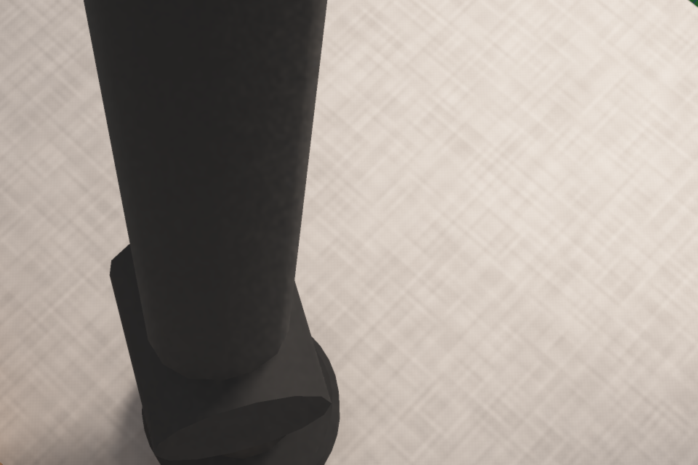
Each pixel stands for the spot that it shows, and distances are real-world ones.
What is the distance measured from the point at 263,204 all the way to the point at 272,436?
0.275m

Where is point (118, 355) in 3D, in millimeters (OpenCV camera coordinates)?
(-145, 77, 878)

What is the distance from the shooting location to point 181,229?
0.481 m

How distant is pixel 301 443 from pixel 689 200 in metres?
0.303

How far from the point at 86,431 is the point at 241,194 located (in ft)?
1.462

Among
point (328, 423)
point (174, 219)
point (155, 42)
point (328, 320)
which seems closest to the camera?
point (155, 42)

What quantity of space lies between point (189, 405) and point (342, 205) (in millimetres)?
286

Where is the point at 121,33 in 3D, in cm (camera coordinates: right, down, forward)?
(-6.0, -5.3, 37.0)

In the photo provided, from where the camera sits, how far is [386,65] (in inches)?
37.30

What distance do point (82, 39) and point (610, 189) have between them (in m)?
0.371

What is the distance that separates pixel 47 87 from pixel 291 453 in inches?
12.20

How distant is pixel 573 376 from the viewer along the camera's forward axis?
2.857 ft

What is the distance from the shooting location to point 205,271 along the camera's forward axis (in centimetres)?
51.7

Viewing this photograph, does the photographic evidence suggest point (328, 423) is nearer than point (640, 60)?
Yes

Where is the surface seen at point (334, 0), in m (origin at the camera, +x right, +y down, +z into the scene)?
(-0.010, -0.161, 0.966)

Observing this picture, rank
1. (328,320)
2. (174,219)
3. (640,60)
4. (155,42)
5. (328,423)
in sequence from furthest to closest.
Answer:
(640,60) → (328,320) → (328,423) → (174,219) → (155,42)

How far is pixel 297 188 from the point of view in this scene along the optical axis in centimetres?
49.5

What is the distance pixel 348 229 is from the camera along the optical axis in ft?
2.973

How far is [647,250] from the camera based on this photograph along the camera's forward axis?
0.900 m

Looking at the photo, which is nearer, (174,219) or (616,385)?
(174,219)

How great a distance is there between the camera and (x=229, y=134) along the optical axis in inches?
16.19

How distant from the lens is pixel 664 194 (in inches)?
35.95
